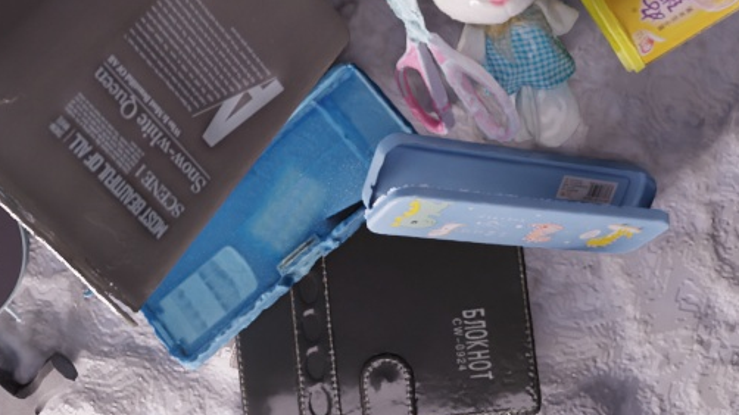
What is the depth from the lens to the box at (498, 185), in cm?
88.9
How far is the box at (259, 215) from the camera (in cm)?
90.0
